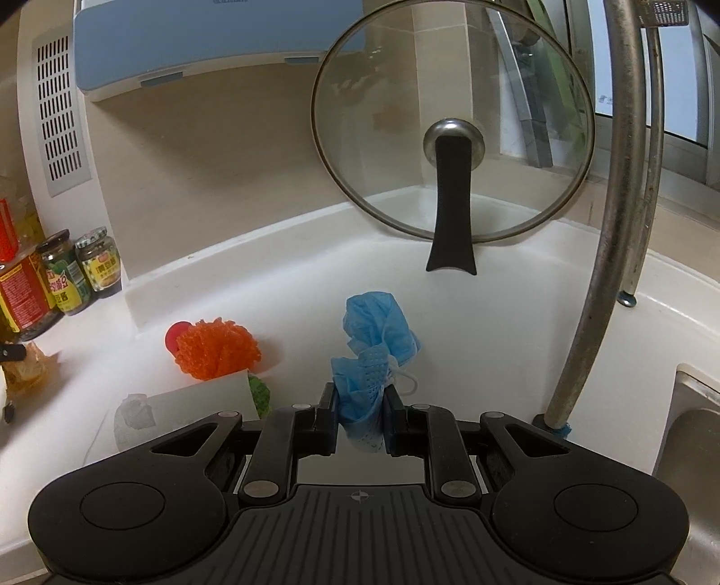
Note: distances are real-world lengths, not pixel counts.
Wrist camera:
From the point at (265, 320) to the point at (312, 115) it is 9.4 in.
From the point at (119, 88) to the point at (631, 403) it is 19.9 in.
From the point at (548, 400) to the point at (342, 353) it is 6.6 in.
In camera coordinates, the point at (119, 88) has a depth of 7.5 in.
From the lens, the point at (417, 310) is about 12.5 in away.
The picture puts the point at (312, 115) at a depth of 13.2 in.
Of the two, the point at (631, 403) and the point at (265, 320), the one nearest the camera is the point at (631, 403).
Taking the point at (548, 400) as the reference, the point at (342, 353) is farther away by 2.6 in.
